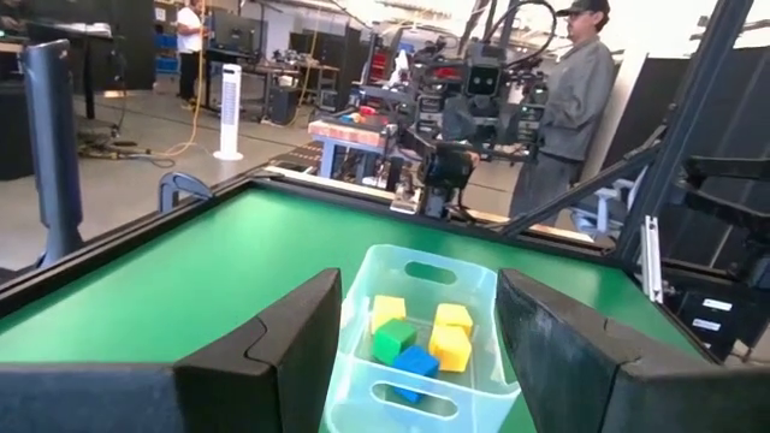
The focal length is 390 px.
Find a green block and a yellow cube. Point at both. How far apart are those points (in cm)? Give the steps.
Green block: at (397, 332), depth ≈ 36.0 cm
Yellow cube: at (389, 308), depth ≈ 39.9 cm
Difference in the image plane ≈ 1.5 cm
Depth difference = 39.9 - 36.0 = 3.9 cm
Straight-line distance = sqrt(difference in the image plane^2 + depth difference^2) = sqrt(1.5^2 + 3.9^2) = 4.2 cm
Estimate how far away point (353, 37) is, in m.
4.322
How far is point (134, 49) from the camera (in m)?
4.010
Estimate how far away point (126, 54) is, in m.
3.928
